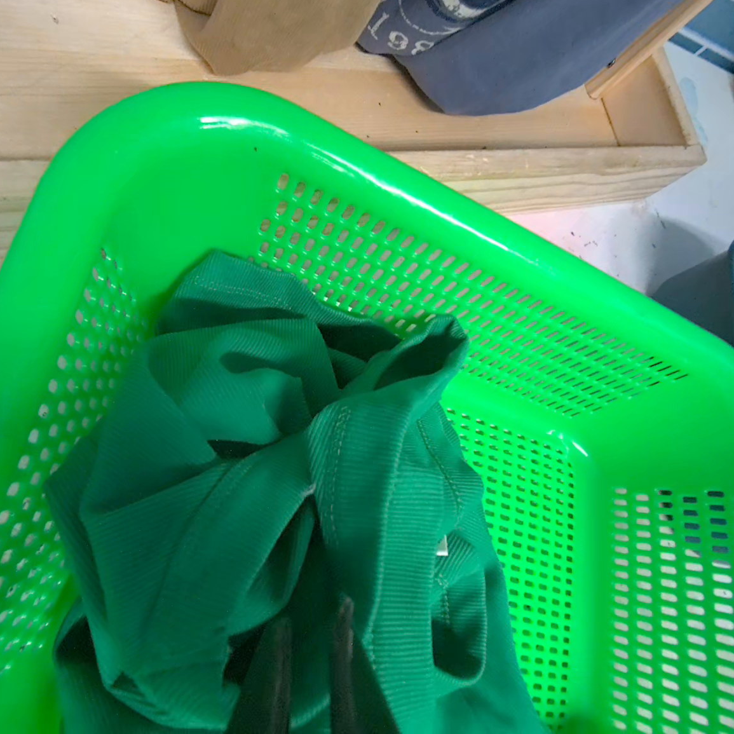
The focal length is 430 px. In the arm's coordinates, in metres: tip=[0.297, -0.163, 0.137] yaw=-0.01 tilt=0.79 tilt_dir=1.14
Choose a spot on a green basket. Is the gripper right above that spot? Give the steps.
Green basket: at (621, 425)
Going straight down, the gripper lands at: (261, 588)
Offset right in the picture ~ 0.250 m
Offset up in the picture ~ 0.065 m
Picture right, in the arm's axes = (cos(yaw), sin(yaw)) = (cos(-0.01), sin(-0.01)) = (1.000, -0.010)
Picture up, in the arm's axes = (-sin(yaw), cos(yaw)) = (0.010, 1.000)
Move = offset right * picture right + offset up * picture up = 0.250 * (1.000, -0.010) + 0.065 * (0.010, 1.000) = (0.251, 0.062) m
Goal = tip + move = (0.297, -0.163) + (0.251, 0.062) = (0.548, -0.101) m
Length of the move = sqrt(0.251**2 + 0.062**2) = 0.259 m
Lined up (within 0.02 m)? 0.259 >= 0.02, so no
